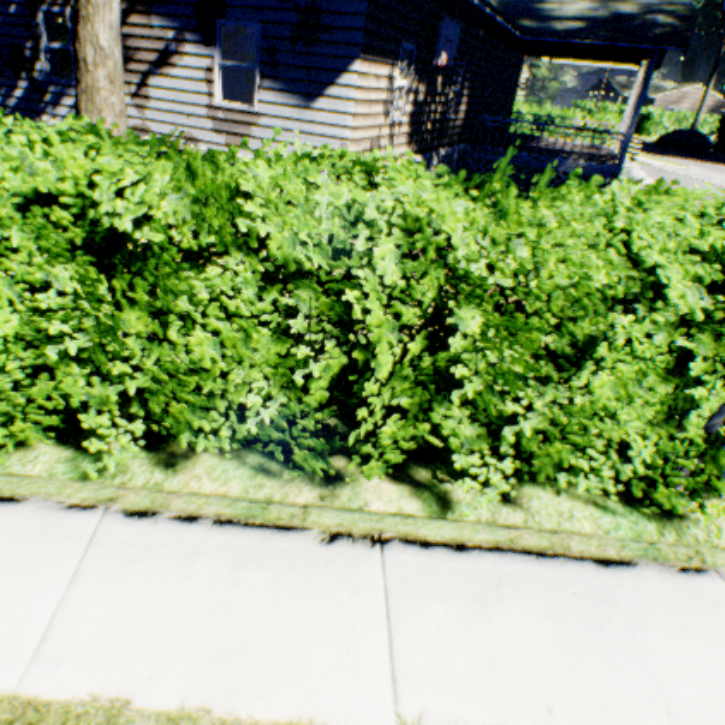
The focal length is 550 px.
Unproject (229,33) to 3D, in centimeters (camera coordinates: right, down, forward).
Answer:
(-521, -1283, 2016)

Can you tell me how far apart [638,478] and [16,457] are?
187 inches

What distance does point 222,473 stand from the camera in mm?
4108

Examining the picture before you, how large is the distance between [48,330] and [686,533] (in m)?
4.73

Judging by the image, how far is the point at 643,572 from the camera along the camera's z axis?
3.83 m

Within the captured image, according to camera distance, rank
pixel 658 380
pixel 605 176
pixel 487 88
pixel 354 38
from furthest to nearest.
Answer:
pixel 487 88 → pixel 605 176 → pixel 354 38 → pixel 658 380

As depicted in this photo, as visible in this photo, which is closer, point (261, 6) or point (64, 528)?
point (64, 528)

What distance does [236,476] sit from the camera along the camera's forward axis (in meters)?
4.10

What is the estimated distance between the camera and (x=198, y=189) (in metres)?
2.98

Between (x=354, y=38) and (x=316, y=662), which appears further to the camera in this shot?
(x=354, y=38)

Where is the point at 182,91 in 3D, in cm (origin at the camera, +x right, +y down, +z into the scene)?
(-382, -575, 1096)

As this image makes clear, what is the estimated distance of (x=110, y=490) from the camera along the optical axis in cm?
362

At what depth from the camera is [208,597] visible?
10.1 ft

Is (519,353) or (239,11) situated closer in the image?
(519,353)

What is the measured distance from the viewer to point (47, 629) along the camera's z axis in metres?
2.74

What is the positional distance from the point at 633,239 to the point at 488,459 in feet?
5.54

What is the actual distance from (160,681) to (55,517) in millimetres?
1312

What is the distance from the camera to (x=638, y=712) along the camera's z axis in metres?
2.98

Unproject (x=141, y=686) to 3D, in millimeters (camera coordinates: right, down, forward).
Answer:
(-1050, 1515, 2603)

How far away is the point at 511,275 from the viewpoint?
3.39 meters

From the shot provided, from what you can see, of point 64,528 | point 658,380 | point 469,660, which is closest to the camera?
point 469,660

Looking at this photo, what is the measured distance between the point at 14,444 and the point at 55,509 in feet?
3.15

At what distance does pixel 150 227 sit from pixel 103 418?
4.49ft
